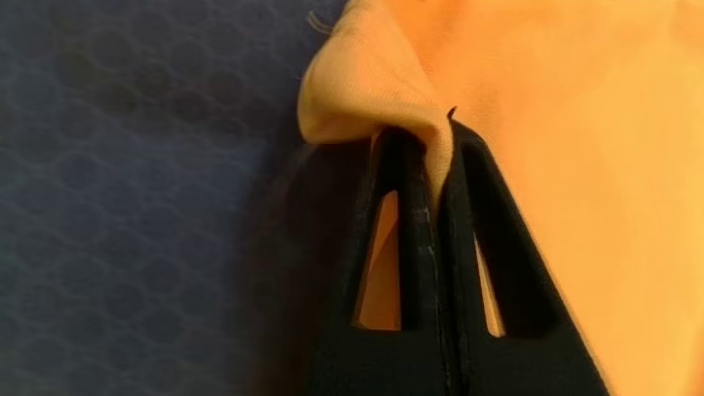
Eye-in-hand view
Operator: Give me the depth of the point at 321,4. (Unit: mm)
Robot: About 124 mm
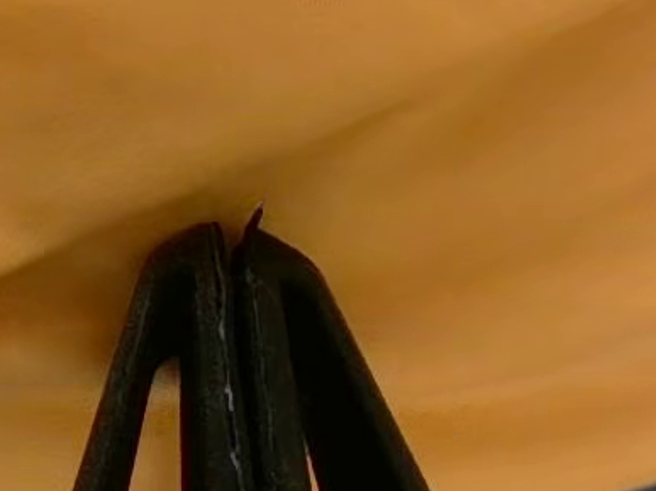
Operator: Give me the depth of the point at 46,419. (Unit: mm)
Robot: About 140 mm
